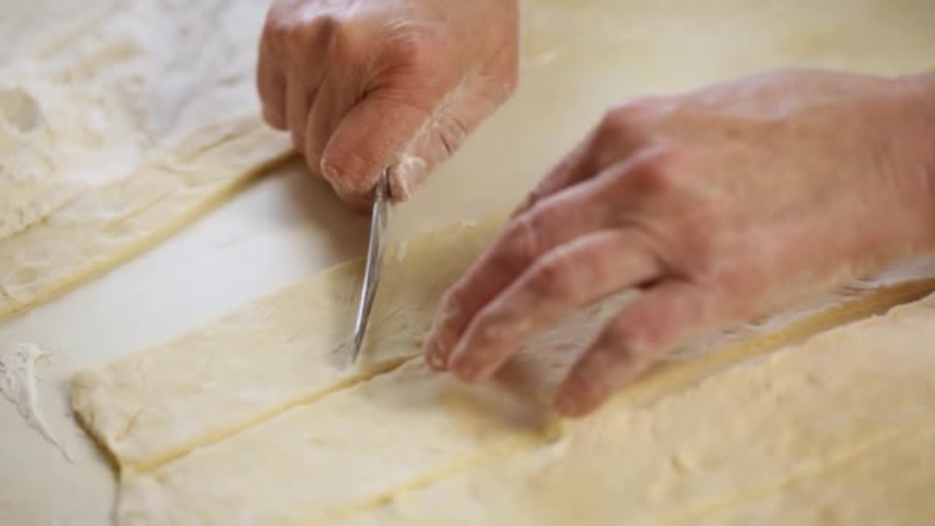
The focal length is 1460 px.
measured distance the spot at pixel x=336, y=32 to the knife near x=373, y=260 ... 3.7 inches.
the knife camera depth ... 22.0 inches.
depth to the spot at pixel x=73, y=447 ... 21.0 inches.
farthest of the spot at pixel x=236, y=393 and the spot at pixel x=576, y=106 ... The spot at pixel x=576, y=106.
